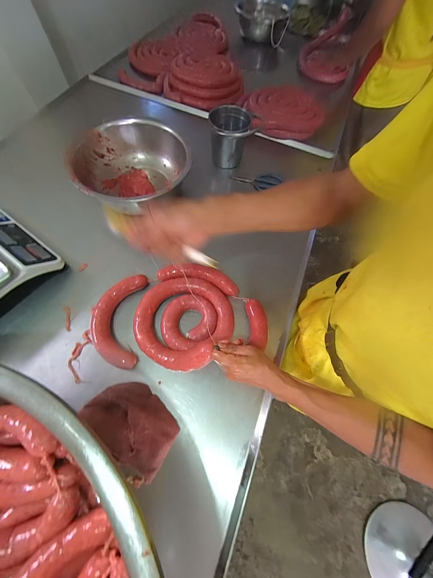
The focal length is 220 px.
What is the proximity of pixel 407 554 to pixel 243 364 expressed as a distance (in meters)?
1.40

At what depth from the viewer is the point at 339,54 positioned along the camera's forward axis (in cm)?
97.8

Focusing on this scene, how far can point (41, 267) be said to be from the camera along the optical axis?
1.699 ft

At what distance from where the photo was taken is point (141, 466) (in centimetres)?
41.7

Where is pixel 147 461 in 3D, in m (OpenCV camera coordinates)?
(-0.132, 0.328, 0.420)

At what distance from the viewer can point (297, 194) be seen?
0.35 metres

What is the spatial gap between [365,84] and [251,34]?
2.112 feet

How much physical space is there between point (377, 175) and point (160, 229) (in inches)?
11.49

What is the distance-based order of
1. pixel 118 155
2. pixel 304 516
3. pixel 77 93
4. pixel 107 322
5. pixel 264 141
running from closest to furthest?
pixel 107 322 < pixel 118 155 < pixel 264 141 < pixel 77 93 < pixel 304 516

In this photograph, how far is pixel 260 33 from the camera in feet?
3.82

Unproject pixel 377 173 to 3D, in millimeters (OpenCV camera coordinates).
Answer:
(198, -141, 271)

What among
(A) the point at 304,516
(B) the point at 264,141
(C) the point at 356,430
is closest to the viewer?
(C) the point at 356,430

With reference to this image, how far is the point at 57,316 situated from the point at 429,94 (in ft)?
2.39

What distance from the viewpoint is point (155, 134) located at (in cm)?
69.5

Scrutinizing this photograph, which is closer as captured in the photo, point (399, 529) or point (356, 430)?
point (356, 430)

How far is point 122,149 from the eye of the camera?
0.72 meters

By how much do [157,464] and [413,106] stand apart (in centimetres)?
64.9

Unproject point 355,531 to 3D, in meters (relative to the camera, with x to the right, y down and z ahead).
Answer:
(0.676, 1.175, 1.069)

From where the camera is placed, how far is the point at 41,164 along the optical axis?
929 mm

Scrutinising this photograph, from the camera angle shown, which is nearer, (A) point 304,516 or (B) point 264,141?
(B) point 264,141

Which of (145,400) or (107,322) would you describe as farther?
(107,322)

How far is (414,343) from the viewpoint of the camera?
0.23 metres

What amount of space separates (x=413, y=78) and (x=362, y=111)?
0.20 metres
